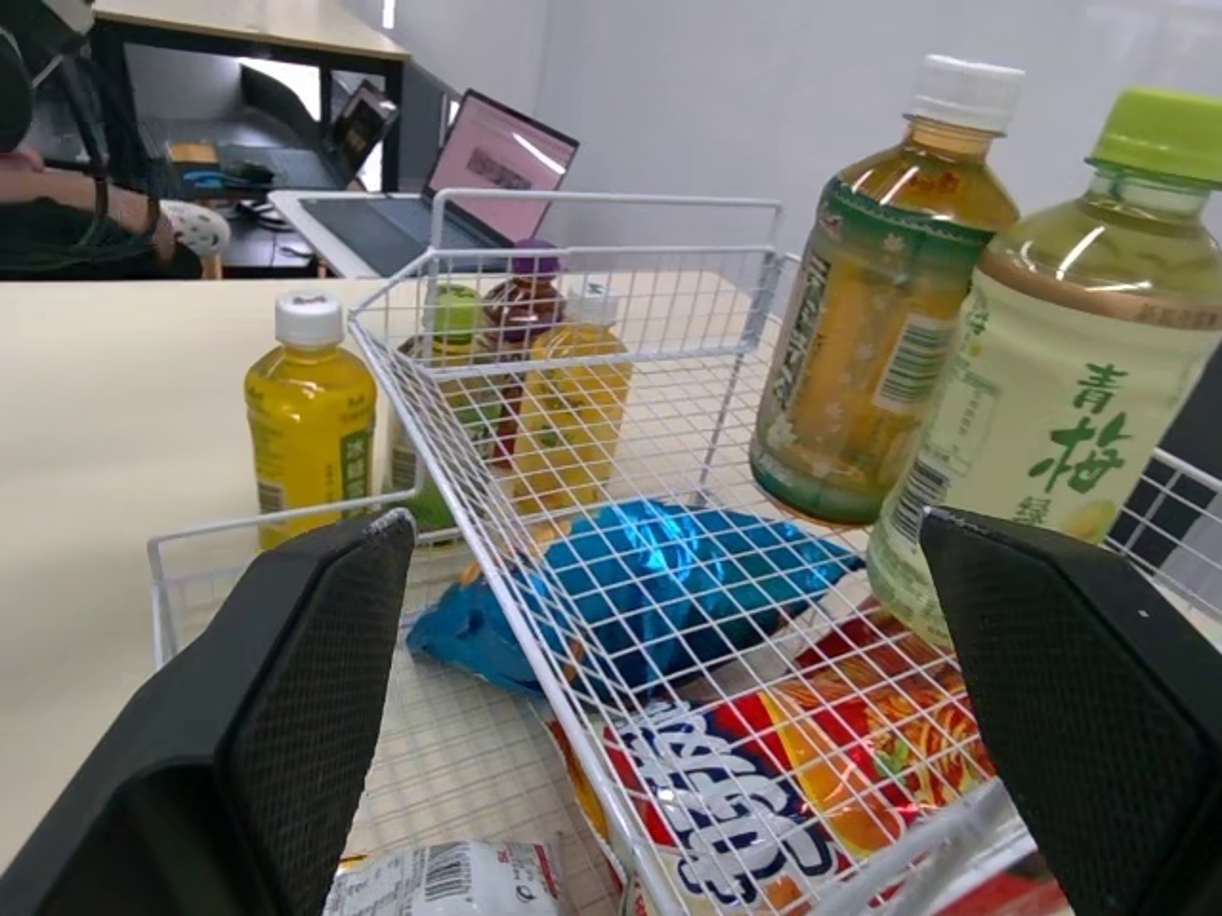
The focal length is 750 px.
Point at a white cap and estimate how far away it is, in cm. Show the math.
Pixel: (965, 94)
Opposite edges: (918, 82), (1017, 103)
Apparent span = √((1017 − 918)² + (103 − 82)²) = 101 px
True span ≈ 2.8 cm
Depth = focal length × true span / apparent span = 750 × 2.8 / 101 = 20.8 cm
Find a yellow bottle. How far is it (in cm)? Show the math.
Pixel: (312, 395)
Opposite edges: (299, 295), (324, 502)
Apparent span = √((324 − 299)² + (502 − 295)²) = 209 px
True span ≈ 10.8 cm
Depth = focal length × true span / apparent span = 750 × 10.8 / 209 = 38.8 cm
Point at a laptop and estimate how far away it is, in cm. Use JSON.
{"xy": [499, 147], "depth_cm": 122.1}
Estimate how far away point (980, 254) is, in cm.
20.8
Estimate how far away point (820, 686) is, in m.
0.310
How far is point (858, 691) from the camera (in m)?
0.293
